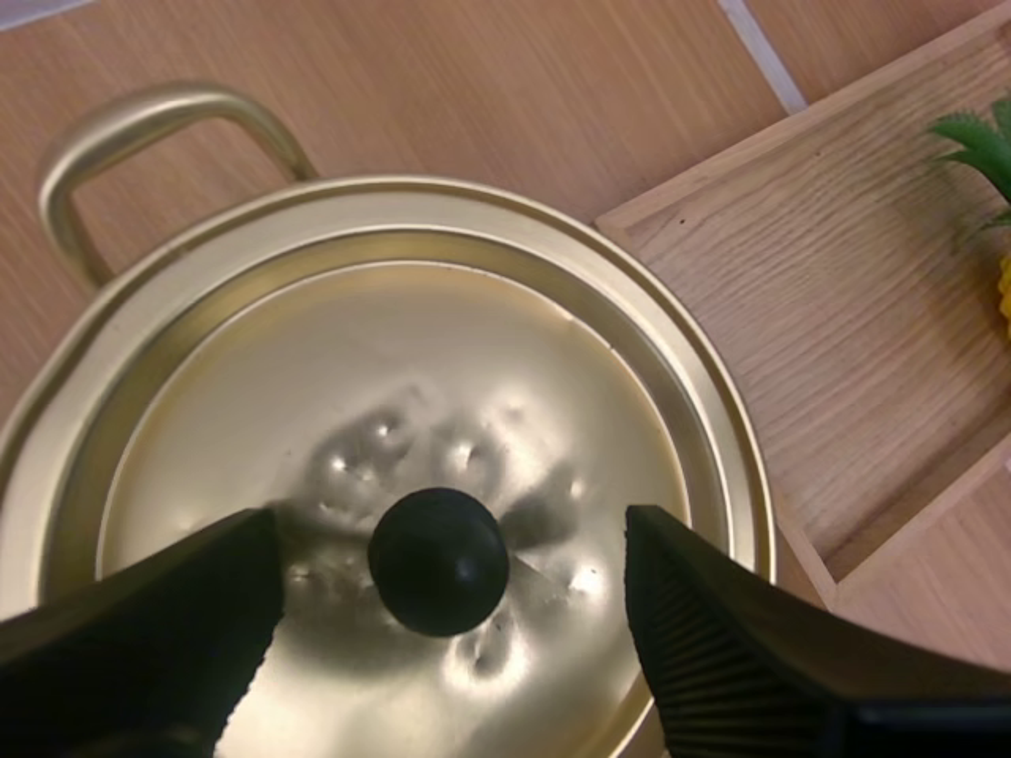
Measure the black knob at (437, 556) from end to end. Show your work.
Actual span: about 2.7 cm
Opposite edges: (416, 494), (462, 631)
Apparent span = sqrt((462 - 416)^2 + (631 - 494)^2) = 145 px
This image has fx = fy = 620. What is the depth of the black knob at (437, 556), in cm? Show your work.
Depth = focal length * actual span / apparent span = 620 * 2.7 / 145 = 11.5 cm
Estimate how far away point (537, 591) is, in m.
0.136
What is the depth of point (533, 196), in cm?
23.3
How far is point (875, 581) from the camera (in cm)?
24.5
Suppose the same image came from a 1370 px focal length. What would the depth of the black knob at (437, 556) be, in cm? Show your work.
Depth = focal length * actual span / apparent span = 1370 * 2.7 / 145 = 25.5 cm
